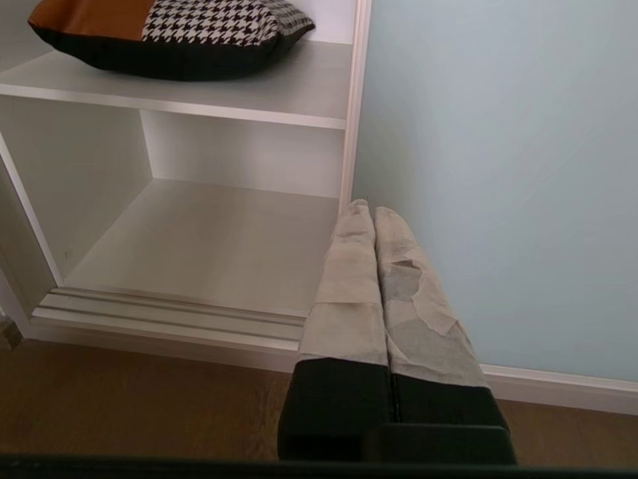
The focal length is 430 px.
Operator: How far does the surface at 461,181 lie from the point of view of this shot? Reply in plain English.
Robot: Estimated at 25.0 in.
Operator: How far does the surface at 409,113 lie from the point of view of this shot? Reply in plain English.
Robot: Estimated at 22.9 in.
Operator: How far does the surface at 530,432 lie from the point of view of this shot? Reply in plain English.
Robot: Estimated at 34.1 in.
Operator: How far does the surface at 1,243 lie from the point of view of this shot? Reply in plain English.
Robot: Estimated at 33.6 in.
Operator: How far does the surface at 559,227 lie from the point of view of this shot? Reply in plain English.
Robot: Estimated at 26.2 in.
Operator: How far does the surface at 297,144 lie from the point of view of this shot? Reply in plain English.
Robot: Estimated at 48.6 in.
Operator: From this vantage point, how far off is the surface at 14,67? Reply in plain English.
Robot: Estimated at 31.1 in.
